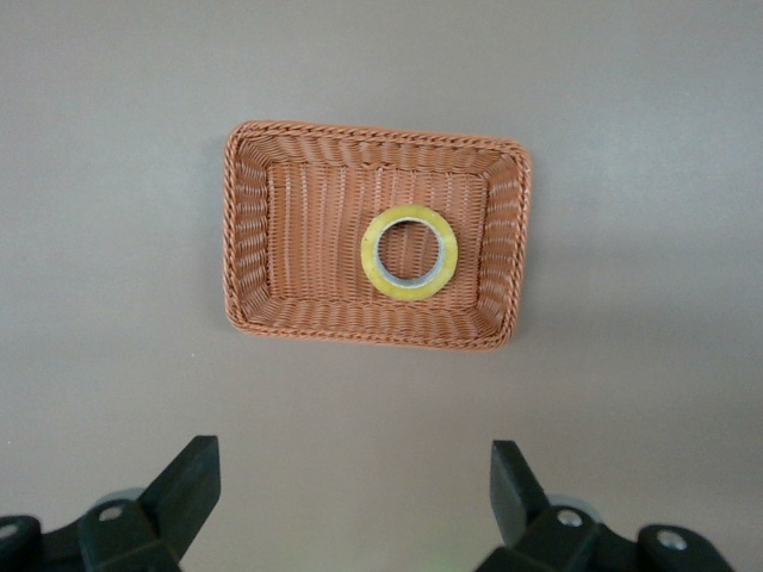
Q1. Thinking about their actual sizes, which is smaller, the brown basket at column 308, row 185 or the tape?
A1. tape

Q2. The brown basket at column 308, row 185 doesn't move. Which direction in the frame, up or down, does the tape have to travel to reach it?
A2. up

